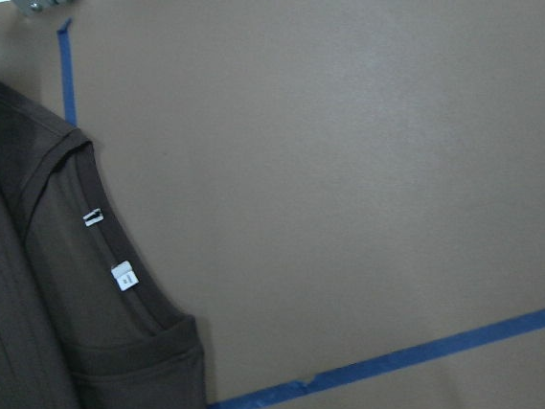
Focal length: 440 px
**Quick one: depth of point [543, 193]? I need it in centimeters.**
The camera is 28.4 cm from point [543, 193].

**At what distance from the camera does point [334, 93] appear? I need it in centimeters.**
33.7 cm.

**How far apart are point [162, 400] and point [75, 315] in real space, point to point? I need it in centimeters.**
roughly 8.8 cm

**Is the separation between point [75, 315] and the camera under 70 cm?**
Yep.

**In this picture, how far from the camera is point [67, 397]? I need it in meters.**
The camera is 0.296 m from point [67, 397].

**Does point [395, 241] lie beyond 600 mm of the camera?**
Nope.

